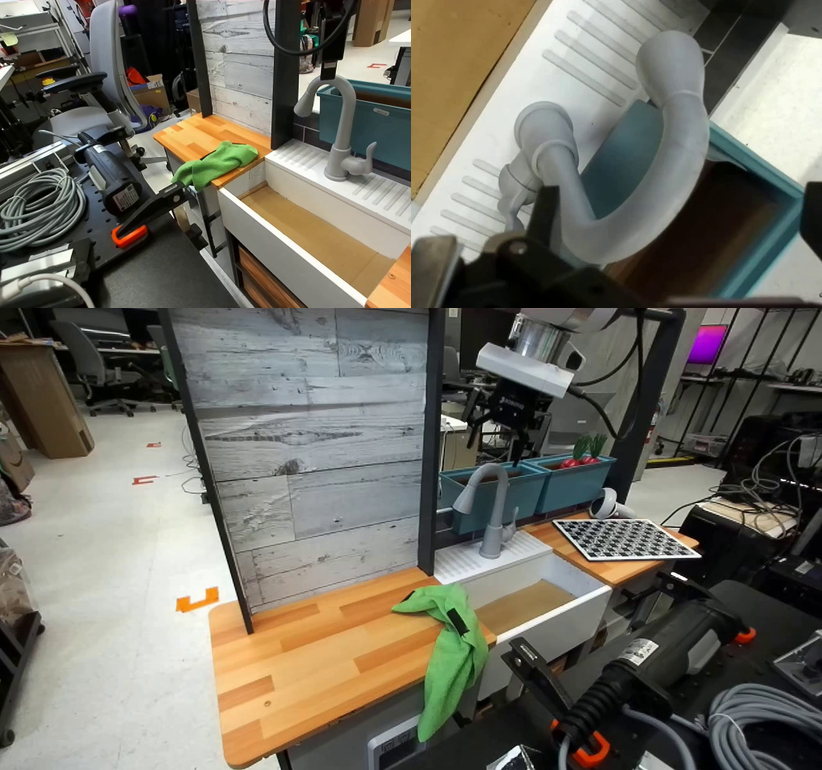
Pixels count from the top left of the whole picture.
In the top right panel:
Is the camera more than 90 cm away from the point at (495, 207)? No
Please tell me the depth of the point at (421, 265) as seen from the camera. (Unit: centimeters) 10.3 cm
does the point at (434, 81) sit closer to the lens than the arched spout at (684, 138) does No
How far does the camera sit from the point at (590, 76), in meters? 0.384 m
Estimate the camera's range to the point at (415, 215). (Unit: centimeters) 40.9 cm
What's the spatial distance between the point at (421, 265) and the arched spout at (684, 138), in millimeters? 137 mm
